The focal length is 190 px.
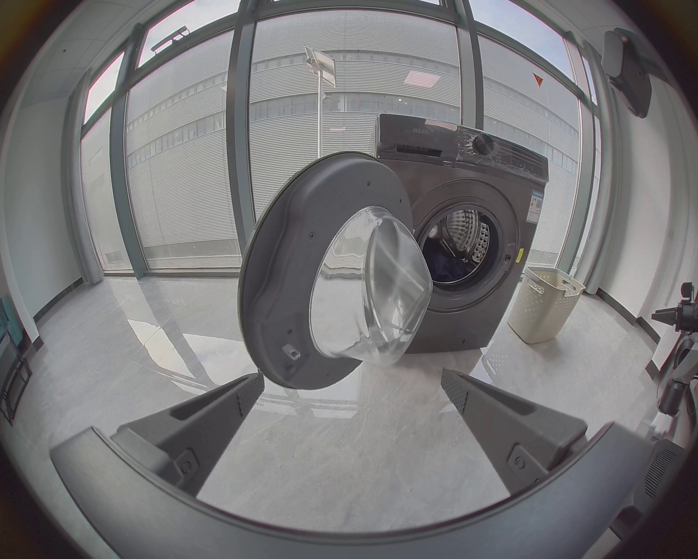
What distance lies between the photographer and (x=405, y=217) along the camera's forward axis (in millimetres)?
398

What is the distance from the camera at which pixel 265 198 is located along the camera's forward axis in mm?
1172

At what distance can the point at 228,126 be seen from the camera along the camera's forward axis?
31.81 inches

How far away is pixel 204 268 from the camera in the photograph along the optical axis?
4.590ft

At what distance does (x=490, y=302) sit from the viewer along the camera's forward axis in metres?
0.612

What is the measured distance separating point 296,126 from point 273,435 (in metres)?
1.519

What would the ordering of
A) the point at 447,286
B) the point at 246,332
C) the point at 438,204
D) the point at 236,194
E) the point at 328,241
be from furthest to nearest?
the point at 236,194 > the point at 447,286 > the point at 438,204 > the point at 328,241 > the point at 246,332

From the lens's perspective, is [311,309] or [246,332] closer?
[246,332]

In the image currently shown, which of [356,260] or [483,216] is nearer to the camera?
[356,260]

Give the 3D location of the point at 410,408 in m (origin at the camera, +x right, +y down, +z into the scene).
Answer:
(0.208, 0.440, 0.544)

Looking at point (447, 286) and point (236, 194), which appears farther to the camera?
point (236, 194)

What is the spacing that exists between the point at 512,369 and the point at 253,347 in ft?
3.256

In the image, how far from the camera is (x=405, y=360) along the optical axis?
731mm

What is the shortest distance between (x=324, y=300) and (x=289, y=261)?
0.244ft

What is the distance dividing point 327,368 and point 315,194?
11.25 inches

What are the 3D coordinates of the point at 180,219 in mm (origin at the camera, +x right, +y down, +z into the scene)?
(-1379, -480, 1182)

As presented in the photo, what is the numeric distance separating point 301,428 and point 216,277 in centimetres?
138.0

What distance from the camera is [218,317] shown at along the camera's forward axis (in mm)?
928

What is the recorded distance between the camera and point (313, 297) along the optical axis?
238 millimetres

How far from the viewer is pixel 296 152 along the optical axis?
1.035 m

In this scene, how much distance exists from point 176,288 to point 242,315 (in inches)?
63.71

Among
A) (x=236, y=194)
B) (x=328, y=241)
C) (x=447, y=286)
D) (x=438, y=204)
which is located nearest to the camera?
(x=328, y=241)

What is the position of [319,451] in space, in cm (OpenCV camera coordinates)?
(-8.4, 50.0, 42.1)
